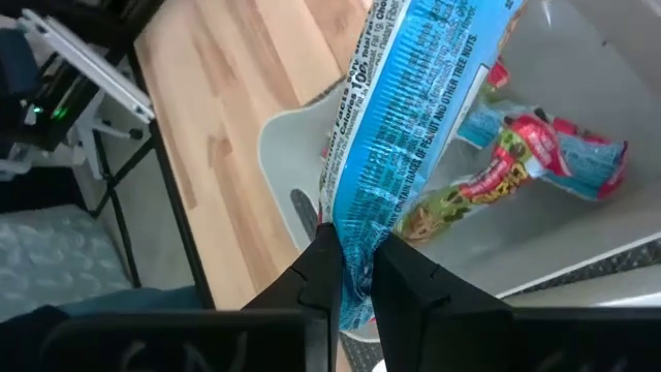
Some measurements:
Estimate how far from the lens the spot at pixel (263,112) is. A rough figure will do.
31 cm.
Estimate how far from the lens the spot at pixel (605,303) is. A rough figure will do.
14 cm.
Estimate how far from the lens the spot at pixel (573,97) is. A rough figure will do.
19 cm.
